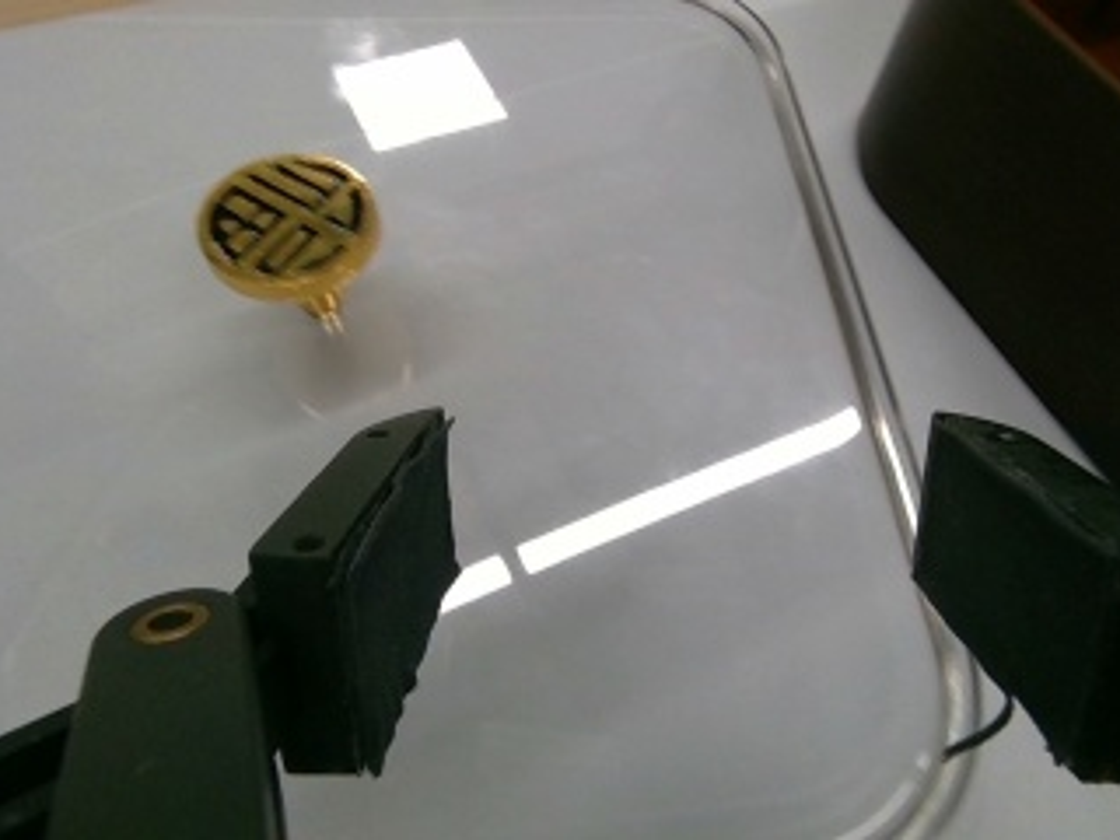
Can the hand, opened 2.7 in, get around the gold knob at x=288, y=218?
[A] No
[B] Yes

[B]

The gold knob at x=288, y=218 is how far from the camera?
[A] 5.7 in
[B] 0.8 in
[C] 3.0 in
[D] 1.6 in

[A]

